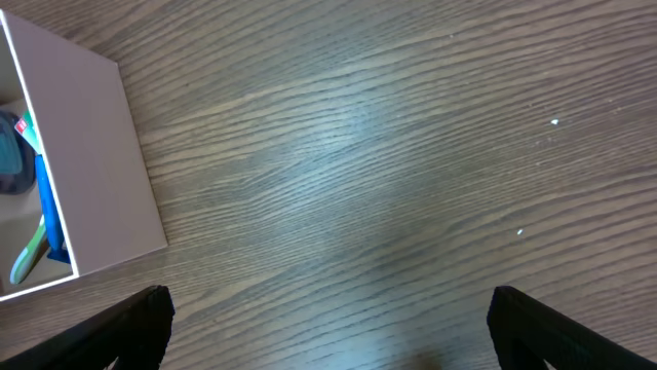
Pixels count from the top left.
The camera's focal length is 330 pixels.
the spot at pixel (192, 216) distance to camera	12.4 inches
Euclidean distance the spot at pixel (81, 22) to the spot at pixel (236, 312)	12.7 inches
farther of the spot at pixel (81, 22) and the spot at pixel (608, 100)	the spot at pixel (81, 22)
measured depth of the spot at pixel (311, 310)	12.0 inches
